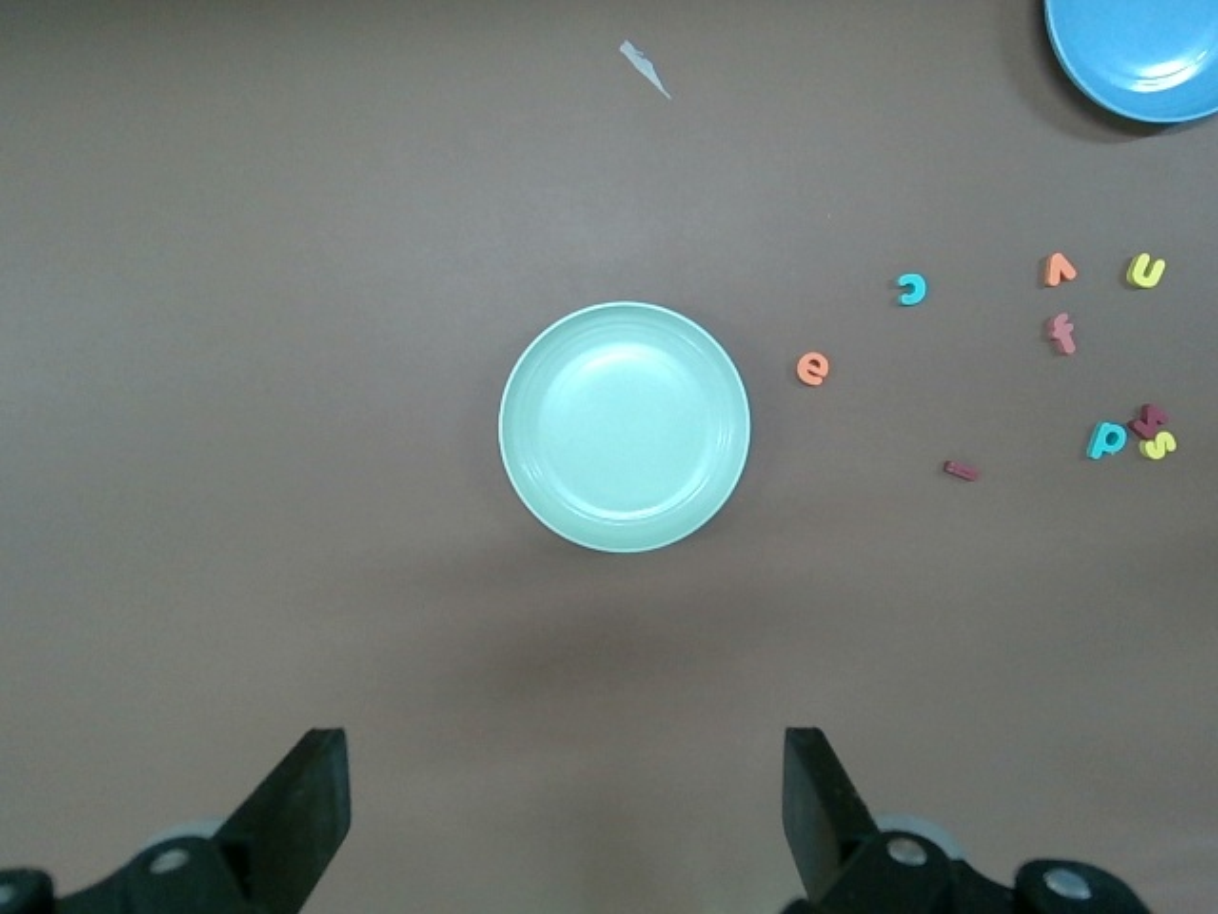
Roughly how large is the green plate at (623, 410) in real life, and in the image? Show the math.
Physical size ~ 19.7 cm
Edge pixels: (499, 427), (748, 427)
Size in pixels = 748 - 499 = 249 px
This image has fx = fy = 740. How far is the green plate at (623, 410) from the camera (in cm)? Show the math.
Depth = focal length * physical size / size in pixels = 740 * 19.7 / 249 = 58.5 cm
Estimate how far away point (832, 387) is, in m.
0.605
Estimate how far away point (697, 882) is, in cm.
66.1
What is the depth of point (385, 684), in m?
0.630
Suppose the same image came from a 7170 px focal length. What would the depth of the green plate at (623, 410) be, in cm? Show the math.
Depth = focal length * physical size / size in pixels = 7170 * 19.7 / 249 = 567.3 cm
